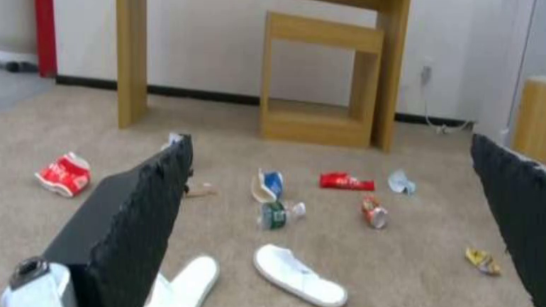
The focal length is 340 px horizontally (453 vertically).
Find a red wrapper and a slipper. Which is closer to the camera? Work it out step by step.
Red wrapper: pixel (332, 180), depth ≈ 137.1 cm
Slipper: pixel (276, 263), depth ≈ 89.5 cm
Comparison: 89.5 < 137.1
Closer: slipper
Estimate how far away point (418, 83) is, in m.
2.48
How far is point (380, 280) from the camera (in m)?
0.94
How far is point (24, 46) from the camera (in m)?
2.19
